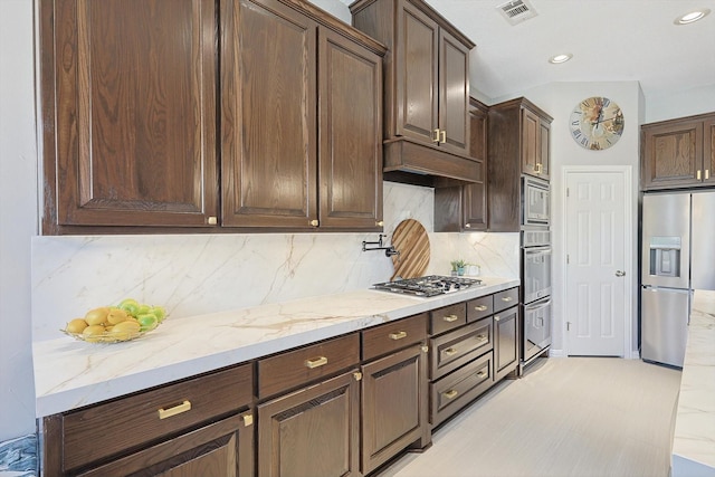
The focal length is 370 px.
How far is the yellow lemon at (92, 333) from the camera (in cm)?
127.6
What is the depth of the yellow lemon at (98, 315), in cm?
132.1
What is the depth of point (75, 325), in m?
1.303
